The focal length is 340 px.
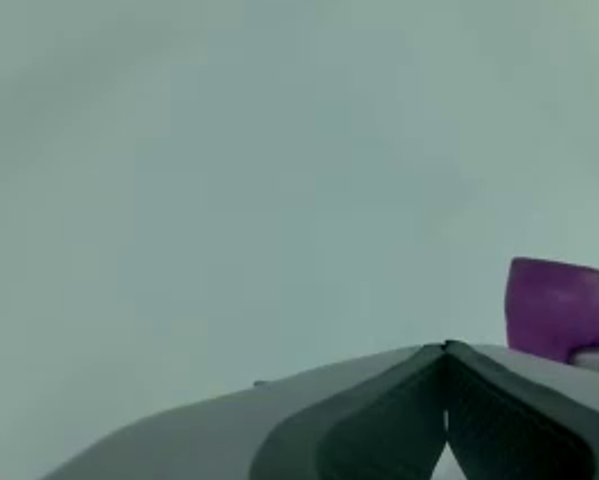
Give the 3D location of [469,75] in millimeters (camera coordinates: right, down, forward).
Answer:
(188, -190, 327)

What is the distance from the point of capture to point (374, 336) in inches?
13.44

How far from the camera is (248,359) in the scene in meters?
0.335

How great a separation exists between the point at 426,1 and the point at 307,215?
0.936 ft

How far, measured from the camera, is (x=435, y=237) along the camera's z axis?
338 millimetres

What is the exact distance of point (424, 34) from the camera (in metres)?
0.320

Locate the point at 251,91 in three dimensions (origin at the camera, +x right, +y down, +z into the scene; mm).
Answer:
(-52, -138, 316)

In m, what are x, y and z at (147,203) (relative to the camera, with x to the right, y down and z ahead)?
(-0.138, -0.029, 0.319)

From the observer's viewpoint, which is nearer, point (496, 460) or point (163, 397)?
point (496, 460)

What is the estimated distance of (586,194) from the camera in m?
0.350

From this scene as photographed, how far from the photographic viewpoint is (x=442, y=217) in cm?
33.8

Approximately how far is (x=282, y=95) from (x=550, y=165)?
0.339 m

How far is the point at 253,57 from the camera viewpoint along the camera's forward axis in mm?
314

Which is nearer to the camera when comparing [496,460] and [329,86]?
[496,460]

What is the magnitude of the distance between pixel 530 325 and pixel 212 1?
39.7 cm

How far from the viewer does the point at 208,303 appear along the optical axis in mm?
329

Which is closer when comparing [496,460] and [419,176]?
[496,460]

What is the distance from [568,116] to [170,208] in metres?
0.492

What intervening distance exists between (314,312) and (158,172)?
19.0cm

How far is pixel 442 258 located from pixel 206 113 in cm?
27.5

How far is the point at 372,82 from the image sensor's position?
32.1cm
